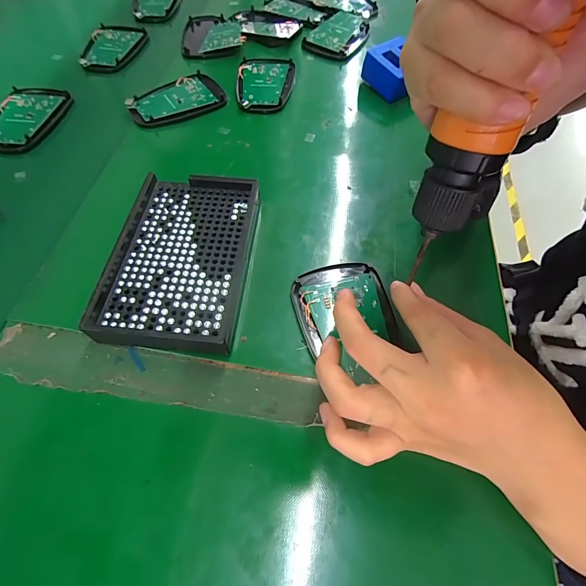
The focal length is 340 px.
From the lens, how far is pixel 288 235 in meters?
0.27

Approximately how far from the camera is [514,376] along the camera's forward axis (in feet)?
0.50

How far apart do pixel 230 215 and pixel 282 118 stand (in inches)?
5.81

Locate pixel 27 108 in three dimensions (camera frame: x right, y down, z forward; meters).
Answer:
(-0.273, -0.189, 0.334)

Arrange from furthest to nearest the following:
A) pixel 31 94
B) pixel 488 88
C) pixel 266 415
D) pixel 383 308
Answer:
pixel 31 94 > pixel 383 308 > pixel 266 415 > pixel 488 88

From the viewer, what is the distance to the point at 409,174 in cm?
29.9

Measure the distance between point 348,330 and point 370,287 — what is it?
0.260ft

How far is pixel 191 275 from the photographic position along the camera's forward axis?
23.3cm

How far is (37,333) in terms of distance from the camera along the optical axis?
0.23 metres

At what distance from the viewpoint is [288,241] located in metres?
0.27

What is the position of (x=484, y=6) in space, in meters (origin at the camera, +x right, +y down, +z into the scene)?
(0.060, -0.090, 0.101)

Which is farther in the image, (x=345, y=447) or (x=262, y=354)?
(x=262, y=354)

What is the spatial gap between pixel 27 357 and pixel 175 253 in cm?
11.5

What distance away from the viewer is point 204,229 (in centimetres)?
25.3

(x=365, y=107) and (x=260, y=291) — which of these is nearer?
(x=260, y=291)

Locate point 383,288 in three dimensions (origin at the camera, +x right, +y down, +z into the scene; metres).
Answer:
(0.064, -0.004, 0.240)

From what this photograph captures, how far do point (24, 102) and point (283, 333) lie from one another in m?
0.37

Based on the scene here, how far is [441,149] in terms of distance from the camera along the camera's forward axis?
142 mm

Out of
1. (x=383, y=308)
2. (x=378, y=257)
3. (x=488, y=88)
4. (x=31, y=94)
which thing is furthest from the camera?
(x=31, y=94)

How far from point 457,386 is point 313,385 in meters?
0.09

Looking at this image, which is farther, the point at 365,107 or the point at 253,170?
the point at 365,107

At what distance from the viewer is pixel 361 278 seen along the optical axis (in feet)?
0.80

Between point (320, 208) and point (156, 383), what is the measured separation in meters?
0.18
